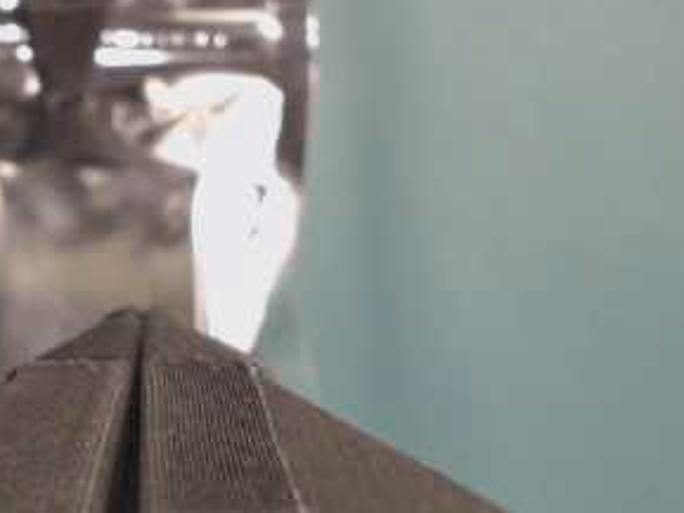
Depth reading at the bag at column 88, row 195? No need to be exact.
35 cm
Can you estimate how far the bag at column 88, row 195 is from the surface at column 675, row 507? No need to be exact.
16 cm
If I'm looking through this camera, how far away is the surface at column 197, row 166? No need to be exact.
36 cm
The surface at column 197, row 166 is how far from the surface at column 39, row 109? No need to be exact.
4 cm
